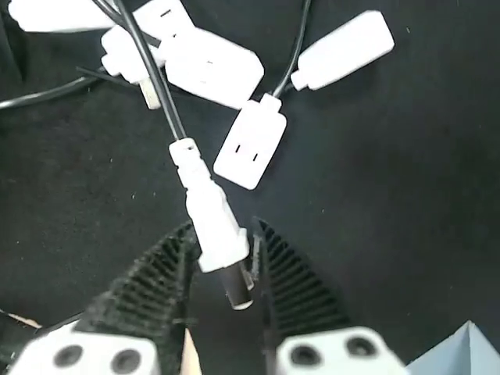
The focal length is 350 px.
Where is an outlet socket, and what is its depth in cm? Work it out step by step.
Position in the image: (250, 144)
Edges: (232, 181), (274, 98)
Span in the image = √((274 − 232)² + (181 − 98)²) = 93 px
True span ≈ 5.7 cm
Distance = focal length × true span ÷ span in the image = 350 × 5.7 ÷ 93 = 21.5 cm
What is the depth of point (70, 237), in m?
0.247
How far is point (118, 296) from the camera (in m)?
0.092
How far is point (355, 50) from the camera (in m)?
0.193
